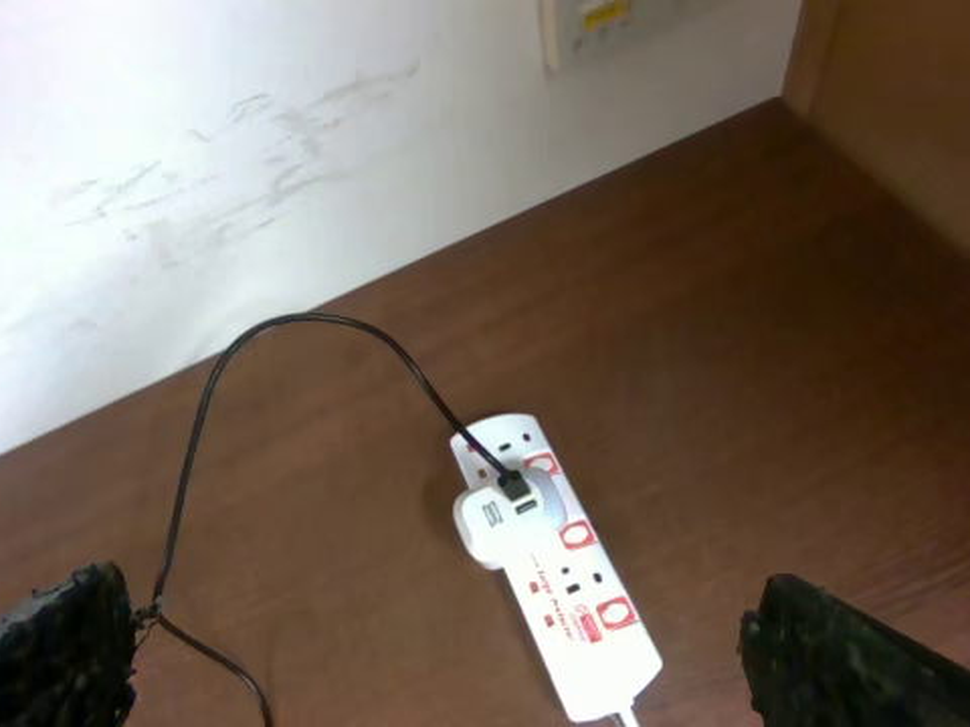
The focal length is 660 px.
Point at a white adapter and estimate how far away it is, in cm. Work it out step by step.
Pixel: (530, 538)
Edges: (514, 594), (603, 547)
Size in the image = √((603 − 514)² + (594 − 547)²) = 101 px
Physical size ≈ 6.5 cm
Depth = focal length × physical size ÷ size in the image = 660 × 6.5 ÷ 101 = 42.5 cm
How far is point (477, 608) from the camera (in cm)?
44.6
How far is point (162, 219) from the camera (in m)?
0.477
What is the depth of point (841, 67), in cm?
56.0
